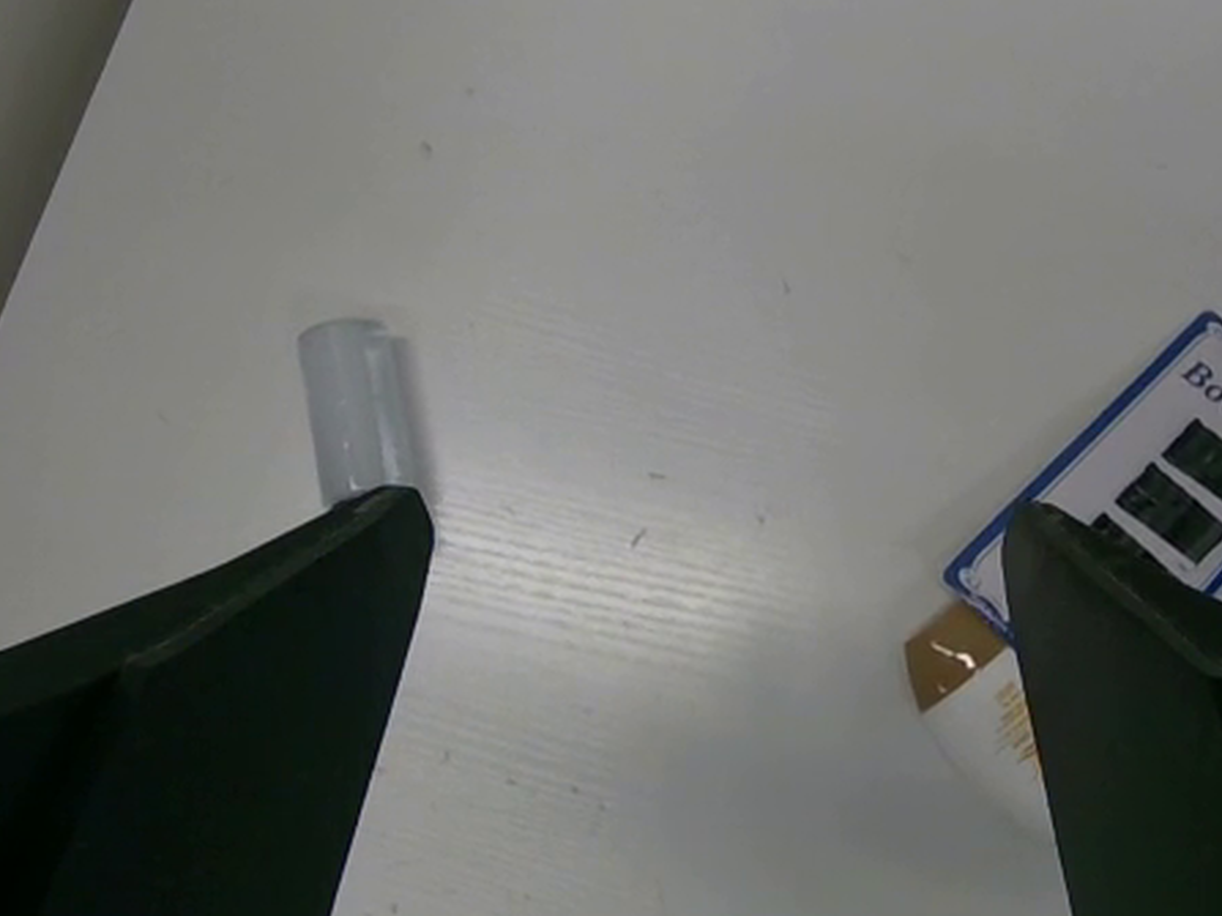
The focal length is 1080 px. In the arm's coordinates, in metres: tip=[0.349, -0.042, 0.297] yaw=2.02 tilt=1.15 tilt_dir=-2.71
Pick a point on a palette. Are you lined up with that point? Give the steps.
Palette: pixel (1149, 499)
Spot straight below the gripper: (716, 633)
Gap right in the picture ≈ 0.169 m
Gap up in the picture ≈ 0.051 m
Picture right, in the arm's axes = (cos(yaw), sin(yaw)) = (cos(2.02), sin(2.02)) = (-0.434, 0.901)
Picture up, in the arm's axes = (-sin(yaw), cos(yaw)) = (-0.901, -0.434)
Move = gap right × picture right + gap up × picture up = 0.169 × (-0.434, 0.901) + 0.051 × (-0.901, -0.434) = (-0.119, 0.130) m
New position = tip + move = (0.349, -0.042) + (-0.119, 0.130) = (0.230, 0.088) m
Distance to move = √((-0.119)² + 0.130²) = 0.176 m
Lined up (within 0.02 m)? 0.176 ≥ 0.02, so no
